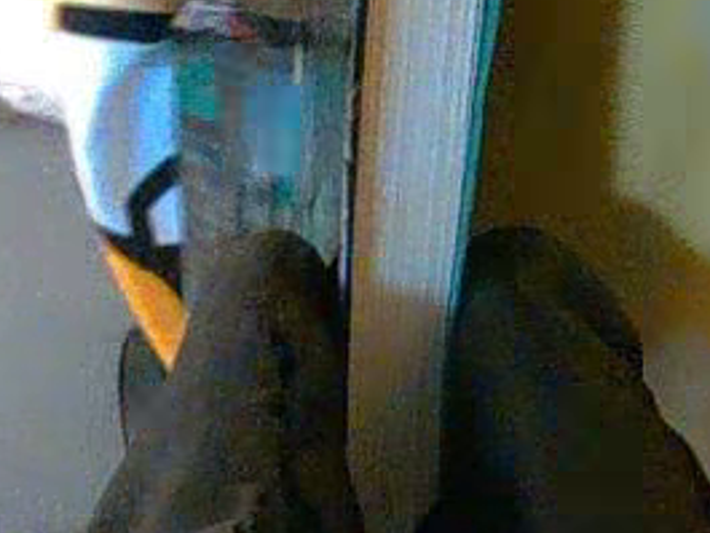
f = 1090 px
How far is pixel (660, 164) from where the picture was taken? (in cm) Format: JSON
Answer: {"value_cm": 9.3}
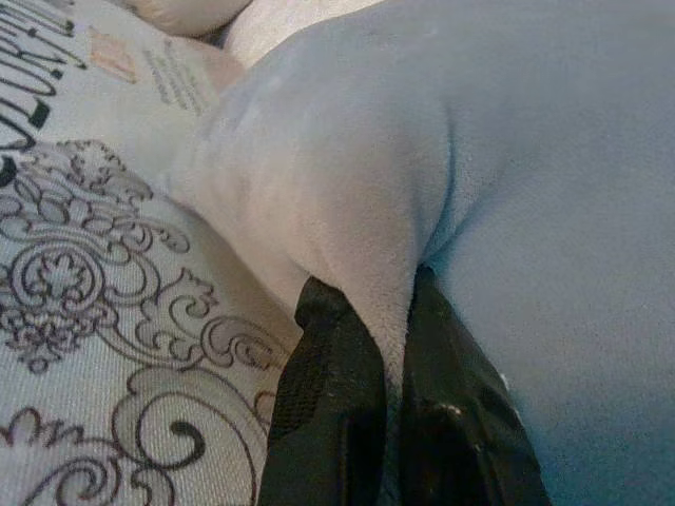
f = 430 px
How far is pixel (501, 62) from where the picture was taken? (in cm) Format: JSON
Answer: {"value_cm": 11.4}
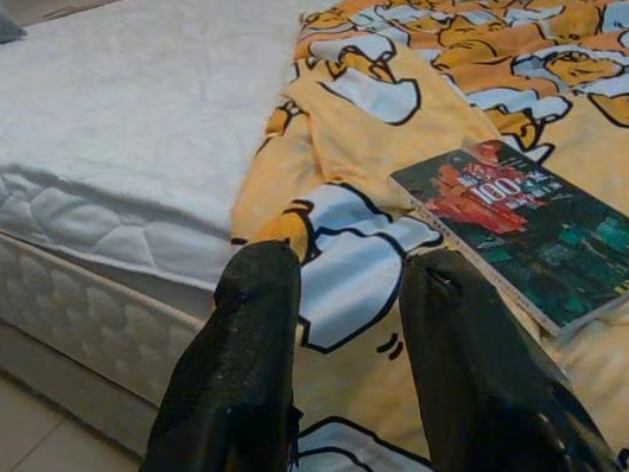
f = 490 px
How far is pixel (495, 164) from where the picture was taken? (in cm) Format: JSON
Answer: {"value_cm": 45.8}
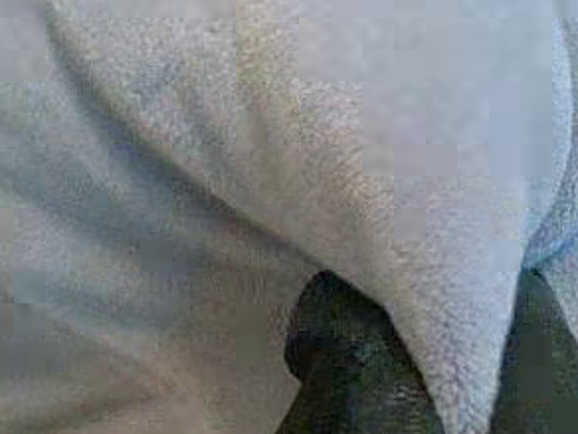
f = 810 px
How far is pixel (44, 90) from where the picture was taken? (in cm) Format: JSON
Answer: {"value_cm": 12.8}
